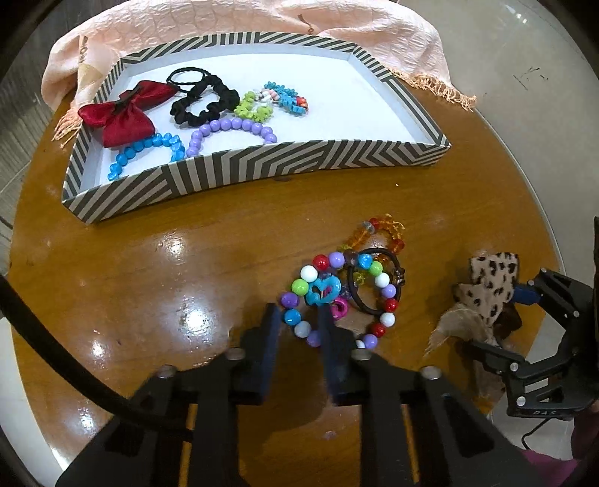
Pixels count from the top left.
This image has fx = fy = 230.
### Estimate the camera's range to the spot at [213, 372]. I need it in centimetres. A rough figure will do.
6

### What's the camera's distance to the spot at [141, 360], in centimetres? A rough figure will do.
10

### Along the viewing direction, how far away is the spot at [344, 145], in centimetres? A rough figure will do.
14

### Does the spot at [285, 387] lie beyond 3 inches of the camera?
Yes

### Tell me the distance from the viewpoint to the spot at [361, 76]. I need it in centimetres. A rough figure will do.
25

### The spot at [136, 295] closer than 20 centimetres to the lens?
Yes

